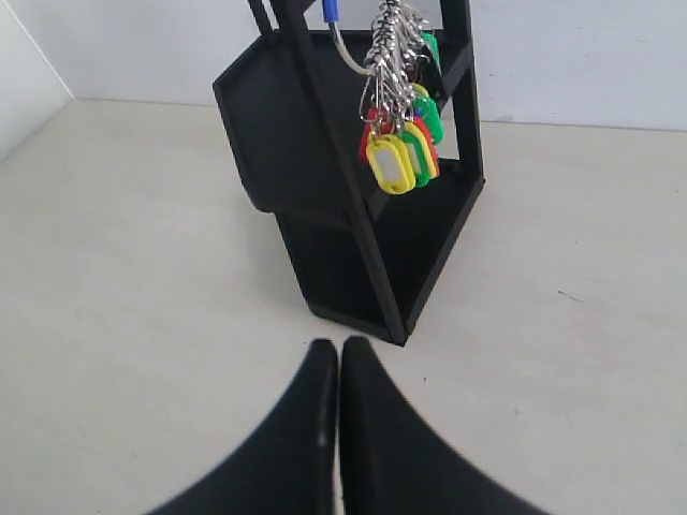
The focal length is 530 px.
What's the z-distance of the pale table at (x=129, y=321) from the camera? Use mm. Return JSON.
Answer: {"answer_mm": 605}
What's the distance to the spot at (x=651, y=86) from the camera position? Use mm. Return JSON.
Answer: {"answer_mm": 549}
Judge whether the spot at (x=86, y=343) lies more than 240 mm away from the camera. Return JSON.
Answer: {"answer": true}
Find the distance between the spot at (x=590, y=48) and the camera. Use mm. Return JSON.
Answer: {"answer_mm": 545}
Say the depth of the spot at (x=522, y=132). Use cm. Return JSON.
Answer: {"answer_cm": 64}
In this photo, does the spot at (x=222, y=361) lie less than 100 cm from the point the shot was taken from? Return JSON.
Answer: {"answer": true}
